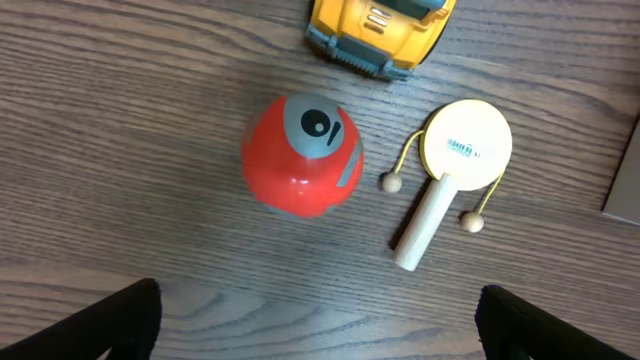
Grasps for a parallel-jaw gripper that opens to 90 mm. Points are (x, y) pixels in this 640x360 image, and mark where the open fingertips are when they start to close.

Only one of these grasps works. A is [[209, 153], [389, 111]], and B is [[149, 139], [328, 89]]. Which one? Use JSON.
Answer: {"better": "A", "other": "slips"}

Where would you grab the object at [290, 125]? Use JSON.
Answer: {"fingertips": [[223, 130], [379, 175]]}

